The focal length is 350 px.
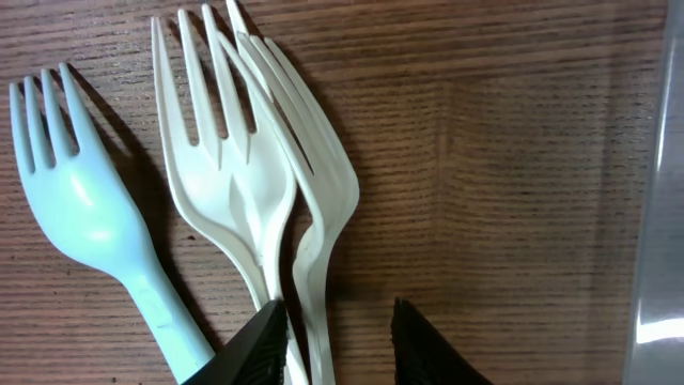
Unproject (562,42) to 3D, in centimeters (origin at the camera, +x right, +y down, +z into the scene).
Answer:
(5.4, -3.7, 8.4)

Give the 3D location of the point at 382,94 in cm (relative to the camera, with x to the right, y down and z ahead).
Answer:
(1.0, -2.5, 8.9)

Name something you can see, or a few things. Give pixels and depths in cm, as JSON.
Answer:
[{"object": "cream fork", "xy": [320, 193], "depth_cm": 8.3}, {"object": "pale blue fork", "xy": [87, 203], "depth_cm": 8.5}, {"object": "white fork", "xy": [231, 183], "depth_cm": 8.2}]

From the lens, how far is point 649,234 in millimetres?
97

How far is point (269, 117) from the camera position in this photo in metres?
0.076

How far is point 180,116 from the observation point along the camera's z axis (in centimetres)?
8.8

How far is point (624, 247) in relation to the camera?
0.098 m

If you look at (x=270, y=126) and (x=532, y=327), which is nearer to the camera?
(x=270, y=126)

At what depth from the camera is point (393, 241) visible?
99 millimetres

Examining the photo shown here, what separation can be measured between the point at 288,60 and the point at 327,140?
2.3 cm

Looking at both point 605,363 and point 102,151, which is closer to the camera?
point 102,151

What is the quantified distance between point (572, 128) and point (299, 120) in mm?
70

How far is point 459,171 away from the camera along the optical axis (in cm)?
9.3

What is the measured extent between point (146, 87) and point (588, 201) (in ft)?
0.400

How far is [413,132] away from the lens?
0.297 feet

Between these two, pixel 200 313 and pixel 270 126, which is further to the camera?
pixel 200 313

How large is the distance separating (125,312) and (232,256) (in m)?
0.045

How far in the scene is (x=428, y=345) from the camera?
0.219ft
